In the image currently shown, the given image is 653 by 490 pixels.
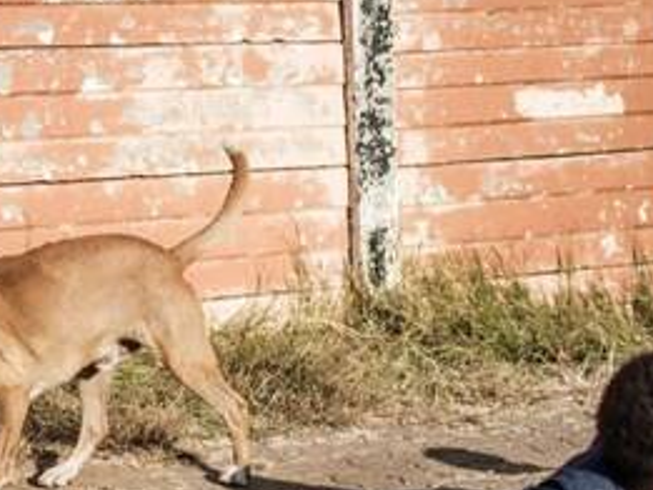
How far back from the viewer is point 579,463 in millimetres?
4125

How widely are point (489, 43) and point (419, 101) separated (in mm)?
448

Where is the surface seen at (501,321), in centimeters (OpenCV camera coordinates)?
(77, 34, 820)

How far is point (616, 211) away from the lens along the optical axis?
893cm

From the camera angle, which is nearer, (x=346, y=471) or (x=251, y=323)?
(x=346, y=471)

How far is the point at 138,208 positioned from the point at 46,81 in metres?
0.66

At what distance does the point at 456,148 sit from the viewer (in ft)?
28.1

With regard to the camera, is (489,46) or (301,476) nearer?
(301,476)

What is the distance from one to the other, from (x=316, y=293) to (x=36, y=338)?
201 centimetres

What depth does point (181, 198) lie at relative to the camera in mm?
8044

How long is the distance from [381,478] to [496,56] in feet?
9.00

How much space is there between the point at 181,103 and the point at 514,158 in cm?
164

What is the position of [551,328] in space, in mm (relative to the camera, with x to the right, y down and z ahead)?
(999, 372, 8248)

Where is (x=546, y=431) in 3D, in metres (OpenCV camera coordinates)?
(0.86, 0.73, 7.22)

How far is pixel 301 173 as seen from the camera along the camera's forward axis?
8293mm

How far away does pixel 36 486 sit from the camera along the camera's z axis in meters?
6.65

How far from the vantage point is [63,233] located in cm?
784

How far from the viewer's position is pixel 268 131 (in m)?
8.20

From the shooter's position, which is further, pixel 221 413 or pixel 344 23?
pixel 344 23

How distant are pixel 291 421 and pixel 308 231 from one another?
1.19 metres

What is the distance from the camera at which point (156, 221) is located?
8.01 metres
